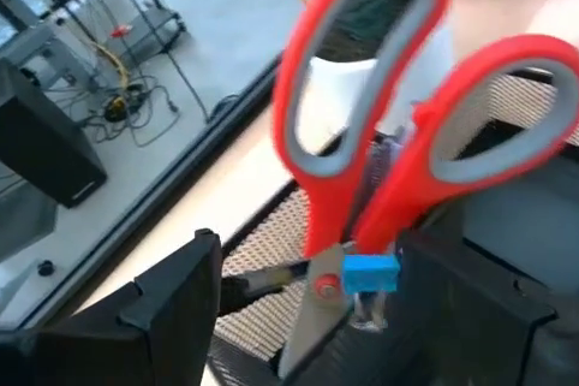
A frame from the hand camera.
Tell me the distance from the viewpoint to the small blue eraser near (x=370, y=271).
around 103 mm
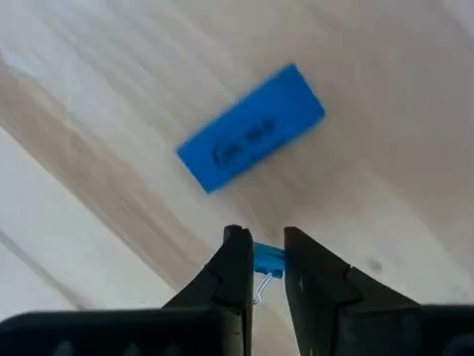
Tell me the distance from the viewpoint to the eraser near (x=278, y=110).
around 106 mm
